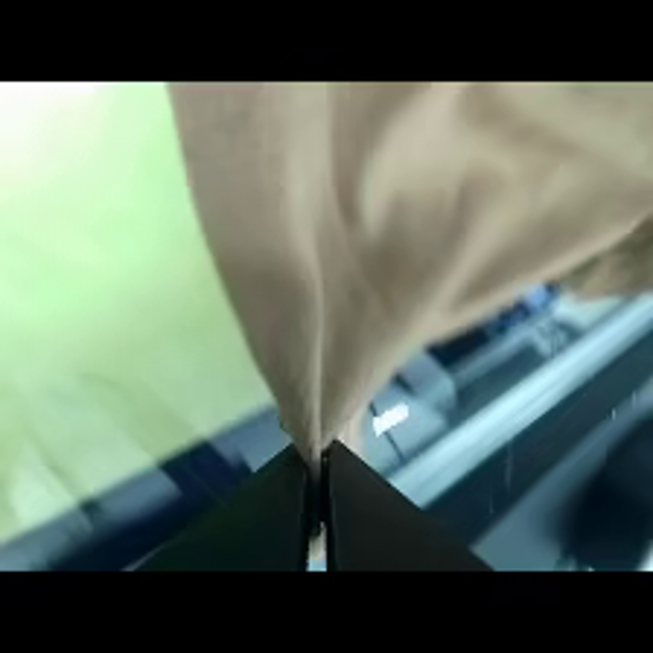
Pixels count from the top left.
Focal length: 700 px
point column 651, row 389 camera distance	0.454 metres.
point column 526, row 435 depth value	0.415 metres.
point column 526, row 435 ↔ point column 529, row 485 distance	0.030 metres.
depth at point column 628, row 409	0.446 metres.
